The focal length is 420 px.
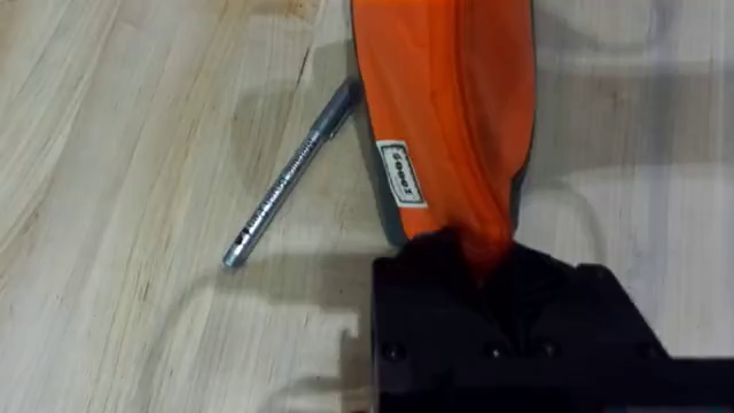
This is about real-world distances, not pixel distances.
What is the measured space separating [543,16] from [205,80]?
0.238 meters

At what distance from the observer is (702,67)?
28.6cm

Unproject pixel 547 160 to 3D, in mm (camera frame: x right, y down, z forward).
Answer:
(119, -33, 271)

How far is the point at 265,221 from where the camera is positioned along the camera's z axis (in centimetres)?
25.6

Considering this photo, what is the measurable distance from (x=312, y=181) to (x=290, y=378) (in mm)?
118

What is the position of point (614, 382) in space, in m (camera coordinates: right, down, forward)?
(0.055, 0.038, 0.092)

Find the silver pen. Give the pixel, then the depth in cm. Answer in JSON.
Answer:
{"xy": [288, 177], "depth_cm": 26.0}

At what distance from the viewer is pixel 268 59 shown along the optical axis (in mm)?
285

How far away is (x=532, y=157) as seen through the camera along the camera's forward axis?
27.1cm

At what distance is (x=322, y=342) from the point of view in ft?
0.804

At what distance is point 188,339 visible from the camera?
24.5cm

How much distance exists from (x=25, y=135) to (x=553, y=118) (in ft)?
1.137

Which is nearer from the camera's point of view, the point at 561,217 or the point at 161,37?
the point at 561,217

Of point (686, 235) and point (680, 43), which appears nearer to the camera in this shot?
point (686, 235)

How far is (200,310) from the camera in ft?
0.816

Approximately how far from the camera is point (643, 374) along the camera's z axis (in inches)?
3.76

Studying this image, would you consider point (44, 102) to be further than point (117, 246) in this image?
Yes

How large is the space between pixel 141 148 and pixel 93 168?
32mm
